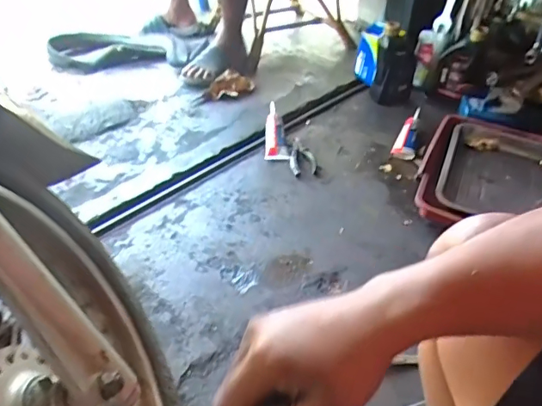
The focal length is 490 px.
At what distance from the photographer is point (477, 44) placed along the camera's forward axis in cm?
150.5

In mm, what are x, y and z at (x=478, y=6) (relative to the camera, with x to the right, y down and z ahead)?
(694, -657, 1637)

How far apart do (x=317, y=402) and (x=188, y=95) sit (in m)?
1.305

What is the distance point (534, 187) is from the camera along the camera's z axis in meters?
1.237

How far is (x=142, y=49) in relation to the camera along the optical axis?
166.9cm

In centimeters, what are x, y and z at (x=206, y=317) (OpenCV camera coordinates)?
(-11.5, 20.4, 87.0)

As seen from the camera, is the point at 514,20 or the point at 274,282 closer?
the point at 274,282

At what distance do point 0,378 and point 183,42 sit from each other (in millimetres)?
1515

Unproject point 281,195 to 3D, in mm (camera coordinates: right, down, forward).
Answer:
(25, -17, 1149)

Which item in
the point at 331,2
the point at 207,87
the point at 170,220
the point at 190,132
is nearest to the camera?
the point at 170,220

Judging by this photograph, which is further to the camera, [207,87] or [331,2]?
[331,2]

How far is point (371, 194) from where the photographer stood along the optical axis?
114.2 cm

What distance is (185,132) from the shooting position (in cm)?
135.2

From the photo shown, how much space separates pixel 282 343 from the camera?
295 mm

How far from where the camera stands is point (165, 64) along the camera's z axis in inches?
64.92

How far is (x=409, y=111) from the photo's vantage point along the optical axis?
1.456 metres

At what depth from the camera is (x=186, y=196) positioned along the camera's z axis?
113.0 centimetres

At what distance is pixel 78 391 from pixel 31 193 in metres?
0.249

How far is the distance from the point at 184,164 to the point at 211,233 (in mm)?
267

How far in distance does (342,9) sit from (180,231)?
1.112m

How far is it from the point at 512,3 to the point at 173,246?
1.414m

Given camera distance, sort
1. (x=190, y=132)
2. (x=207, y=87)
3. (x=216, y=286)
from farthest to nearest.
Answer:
(x=207, y=87) > (x=190, y=132) > (x=216, y=286)

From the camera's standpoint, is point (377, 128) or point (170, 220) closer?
point (170, 220)
